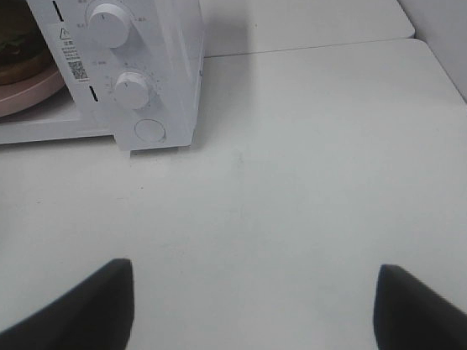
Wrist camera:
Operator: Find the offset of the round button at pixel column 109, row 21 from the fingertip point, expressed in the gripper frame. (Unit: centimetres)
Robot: That's 13.0 centimetres left, 7.2 centimetres up and 31.7 centimetres forward.
